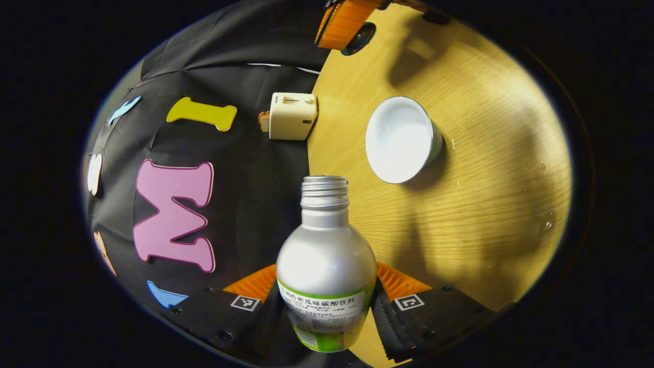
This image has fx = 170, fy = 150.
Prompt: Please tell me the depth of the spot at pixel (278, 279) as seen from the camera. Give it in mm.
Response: 83 mm

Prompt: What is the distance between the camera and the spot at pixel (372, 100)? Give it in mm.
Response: 196 mm

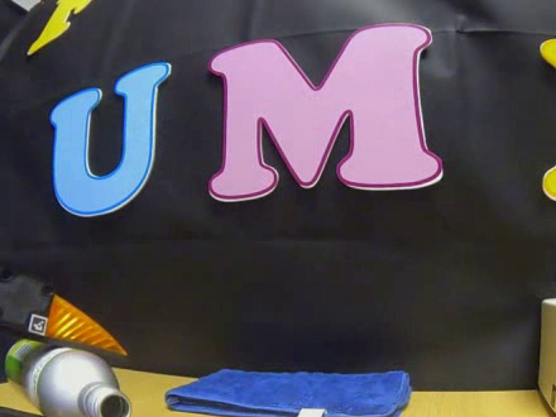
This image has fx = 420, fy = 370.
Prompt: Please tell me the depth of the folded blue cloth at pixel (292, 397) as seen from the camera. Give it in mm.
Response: 533 mm

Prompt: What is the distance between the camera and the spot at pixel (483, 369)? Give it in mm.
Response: 548 mm

